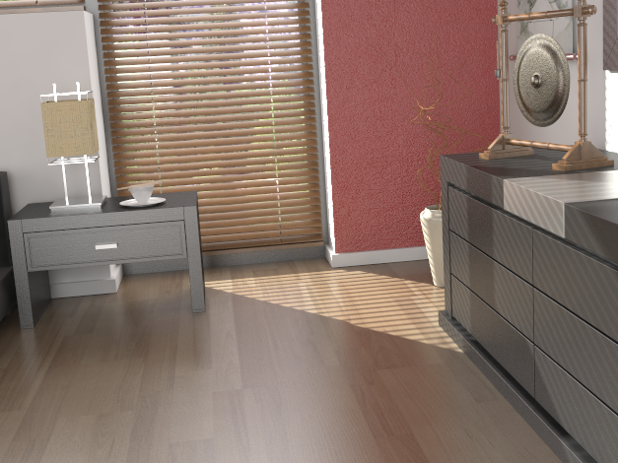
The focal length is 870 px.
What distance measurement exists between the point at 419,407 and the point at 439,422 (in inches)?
4.4

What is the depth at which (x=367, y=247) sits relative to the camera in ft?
13.2

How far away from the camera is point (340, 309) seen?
11.0 feet

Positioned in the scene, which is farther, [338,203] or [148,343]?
[338,203]

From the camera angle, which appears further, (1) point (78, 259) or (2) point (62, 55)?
(2) point (62, 55)

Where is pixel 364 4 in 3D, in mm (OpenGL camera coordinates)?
(244, 1001, -3823)

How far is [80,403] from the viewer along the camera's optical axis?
2587 mm

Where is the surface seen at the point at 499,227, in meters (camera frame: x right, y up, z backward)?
(0.52, 0.01, -2.40)

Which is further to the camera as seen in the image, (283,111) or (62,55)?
(283,111)

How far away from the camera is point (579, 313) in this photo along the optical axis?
1910 mm

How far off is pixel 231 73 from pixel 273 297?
108 centimetres

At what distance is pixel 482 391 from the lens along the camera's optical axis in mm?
2475

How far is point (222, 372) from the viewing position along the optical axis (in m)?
2.76

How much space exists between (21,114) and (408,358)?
76.9 inches

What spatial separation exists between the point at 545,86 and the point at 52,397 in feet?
5.69

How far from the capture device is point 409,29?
3.86 meters

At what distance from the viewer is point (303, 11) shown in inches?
157

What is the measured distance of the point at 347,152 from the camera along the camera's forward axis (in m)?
3.94

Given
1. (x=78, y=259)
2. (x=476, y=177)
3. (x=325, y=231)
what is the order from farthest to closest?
1. (x=325, y=231)
2. (x=78, y=259)
3. (x=476, y=177)

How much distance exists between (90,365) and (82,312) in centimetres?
67

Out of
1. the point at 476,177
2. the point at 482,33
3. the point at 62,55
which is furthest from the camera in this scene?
the point at 482,33

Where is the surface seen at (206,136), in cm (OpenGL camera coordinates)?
(-47, 44, -402)

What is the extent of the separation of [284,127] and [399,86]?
57cm
